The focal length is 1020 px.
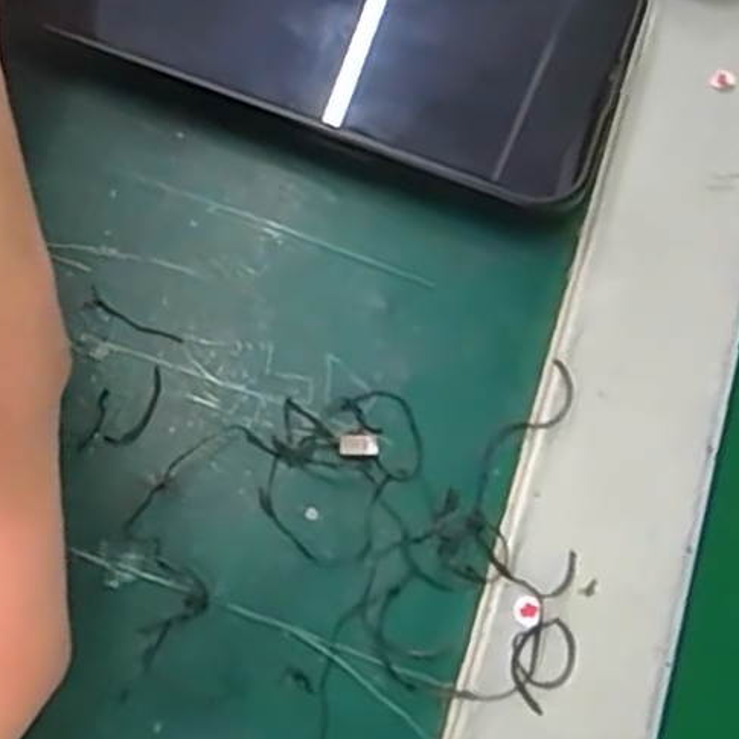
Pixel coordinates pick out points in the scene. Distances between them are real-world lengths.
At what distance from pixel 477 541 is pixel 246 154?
0.340ft

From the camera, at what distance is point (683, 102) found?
260mm

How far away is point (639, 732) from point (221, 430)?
0.341ft

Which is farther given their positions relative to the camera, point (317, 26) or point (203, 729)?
point (317, 26)

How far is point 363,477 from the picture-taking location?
0.728 ft

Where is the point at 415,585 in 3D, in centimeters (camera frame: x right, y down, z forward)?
(0.9, 4.5, 21.7)

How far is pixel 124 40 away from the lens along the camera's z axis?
0.753 ft

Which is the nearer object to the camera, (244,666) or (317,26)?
(244,666)

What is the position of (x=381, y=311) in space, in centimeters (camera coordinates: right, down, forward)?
(0.3, -1.3, 23.3)

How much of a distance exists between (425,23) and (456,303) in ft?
0.220

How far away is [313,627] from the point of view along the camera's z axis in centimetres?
21.3

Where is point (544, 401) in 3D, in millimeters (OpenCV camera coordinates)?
(38, 7, 232)

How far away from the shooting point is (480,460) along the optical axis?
0.226 m

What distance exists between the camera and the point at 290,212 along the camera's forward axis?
0.238m

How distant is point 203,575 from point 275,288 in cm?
6.6

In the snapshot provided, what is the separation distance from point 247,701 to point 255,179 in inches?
4.57

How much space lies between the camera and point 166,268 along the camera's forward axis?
22.9 centimetres

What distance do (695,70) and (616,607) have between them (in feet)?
0.439

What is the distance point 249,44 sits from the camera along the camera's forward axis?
0.232 metres

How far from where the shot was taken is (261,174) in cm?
24.0

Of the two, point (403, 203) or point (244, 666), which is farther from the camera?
point (403, 203)
